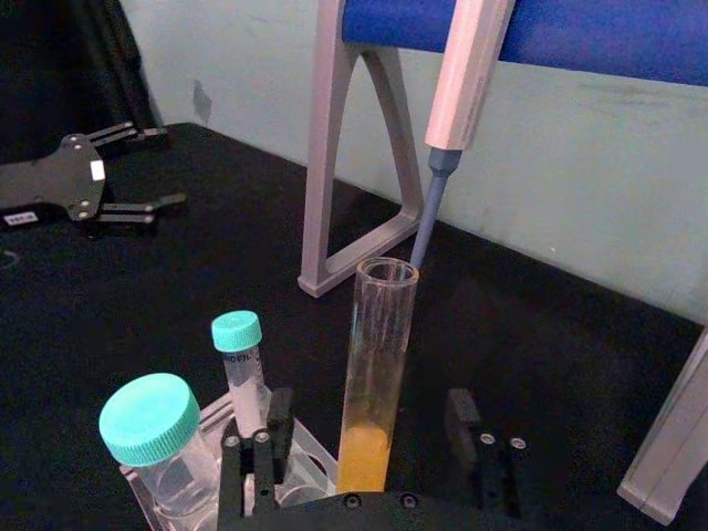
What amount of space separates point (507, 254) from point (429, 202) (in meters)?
0.195

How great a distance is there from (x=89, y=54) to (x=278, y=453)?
93.4cm

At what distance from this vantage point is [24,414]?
1.013 ft

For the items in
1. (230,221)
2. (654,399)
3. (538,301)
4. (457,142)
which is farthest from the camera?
(230,221)

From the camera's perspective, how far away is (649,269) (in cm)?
35.0

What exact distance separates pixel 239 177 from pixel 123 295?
25.4 centimetres

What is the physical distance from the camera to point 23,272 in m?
0.449

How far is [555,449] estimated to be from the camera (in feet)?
0.872

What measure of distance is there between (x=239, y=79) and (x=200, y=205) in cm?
22.2

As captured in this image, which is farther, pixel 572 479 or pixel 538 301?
pixel 538 301

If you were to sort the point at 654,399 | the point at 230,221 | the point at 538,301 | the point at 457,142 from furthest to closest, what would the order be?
the point at 230,221, the point at 538,301, the point at 654,399, the point at 457,142

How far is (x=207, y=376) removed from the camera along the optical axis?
326 mm

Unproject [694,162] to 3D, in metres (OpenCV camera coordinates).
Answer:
(0.235, -0.071, 0.296)

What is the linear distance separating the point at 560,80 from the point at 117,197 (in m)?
0.541

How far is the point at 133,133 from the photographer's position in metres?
0.353

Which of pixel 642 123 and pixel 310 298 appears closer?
pixel 642 123

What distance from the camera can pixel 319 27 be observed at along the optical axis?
0.990ft

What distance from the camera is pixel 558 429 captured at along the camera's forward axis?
276 mm

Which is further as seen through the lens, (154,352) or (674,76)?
(154,352)

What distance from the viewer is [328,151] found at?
0.331 m

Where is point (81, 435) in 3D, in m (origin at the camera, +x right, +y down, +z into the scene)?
(-0.183, 0.115, 0.291)

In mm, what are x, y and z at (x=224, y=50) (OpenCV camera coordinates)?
(-187, -316, 633)

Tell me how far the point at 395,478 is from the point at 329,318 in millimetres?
146
